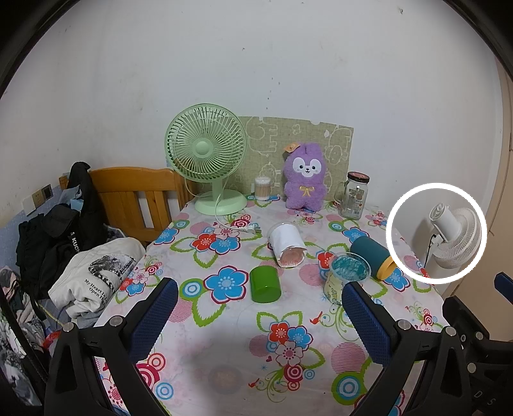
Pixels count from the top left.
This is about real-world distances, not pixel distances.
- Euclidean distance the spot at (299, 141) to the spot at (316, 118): 10.2 centimeters
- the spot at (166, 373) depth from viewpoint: 19.6 centimeters
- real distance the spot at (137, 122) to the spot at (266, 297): 78.9 centimeters
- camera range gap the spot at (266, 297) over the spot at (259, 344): 6.1 centimeters
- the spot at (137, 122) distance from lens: 60.5 centimeters
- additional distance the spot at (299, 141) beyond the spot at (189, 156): 16.5 centimeters
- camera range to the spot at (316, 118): 57.5 centimeters
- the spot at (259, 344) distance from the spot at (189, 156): 44.4 centimeters
